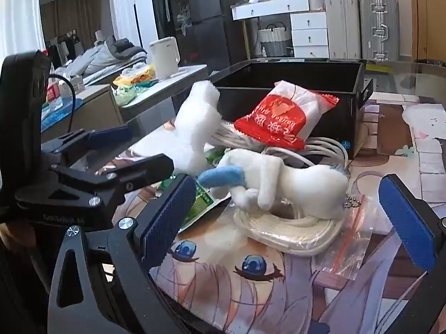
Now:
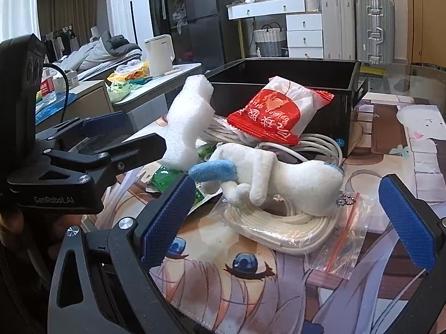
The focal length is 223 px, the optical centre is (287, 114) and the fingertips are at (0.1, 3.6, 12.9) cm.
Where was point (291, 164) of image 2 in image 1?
[298, 169]
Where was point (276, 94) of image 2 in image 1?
[281, 99]
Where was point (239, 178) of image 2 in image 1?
[247, 183]
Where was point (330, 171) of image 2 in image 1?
[335, 176]
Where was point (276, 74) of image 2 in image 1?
[281, 78]
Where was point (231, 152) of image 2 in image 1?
[239, 158]
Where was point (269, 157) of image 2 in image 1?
[276, 162]
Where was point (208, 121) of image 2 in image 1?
[215, 126]
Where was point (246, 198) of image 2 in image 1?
[255, 203]
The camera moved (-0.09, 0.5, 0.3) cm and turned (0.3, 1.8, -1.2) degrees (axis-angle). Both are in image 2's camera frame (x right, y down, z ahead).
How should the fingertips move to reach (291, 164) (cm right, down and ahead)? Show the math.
Same point in image 1: (298, 169)
Lens distortion: small
Without the rotation = (298, 169) rotated by (-0.3, -1.8, 1.2) degrees = (290, 170)
Parallax in y = 170 - 164 = 6 px, too small to triangulate
Estimated depth ~ 14.1 cm
Right of the camera = (x - centre x) * depth / focal length = (291 - 287) * 14.1 / 223 = 0.3 cm
Down from the camera = (y - centre y) * depth / focal length = (164 - 114) * 14.1 / 223 = 3.2 cm
Offset = (right, down, depth) - fingertips = (0.3, 3.2, 14.1) - (0.1, 3.6, 12.9) = (0.2, -0.4, 1.2) cm
Would closing now pinch that exact spot? maybe
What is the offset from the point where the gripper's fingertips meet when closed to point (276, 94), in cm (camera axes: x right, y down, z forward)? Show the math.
Same point in image 1: (281, 99)
Lens distortion: small
Without the rotation = (281, 99) rotated by (-0.3, -1.8, 1.2) degrees = (274, 100)
Parallax in y = 100 - 94 = 6 px, too small to triangulate
Estimated depth ~ 18.6 cm
Right of the camera = (x - centre x) * depth / focal length = (276 - 287) * 18.6 / 223 = -0.9 cm
Down from the camera = (y - centre y) * depth / focal length = (94 - 114) * 18.6 / 223 = -1.7 cm
Offset = (right, down, depth) - fingertips = (-0.9, -1.7, 18.6) - (0.1, 3.6, 12.9) = (-1.0, -5.3, 5.7) cm
Would closing now pinch that exact spot? no
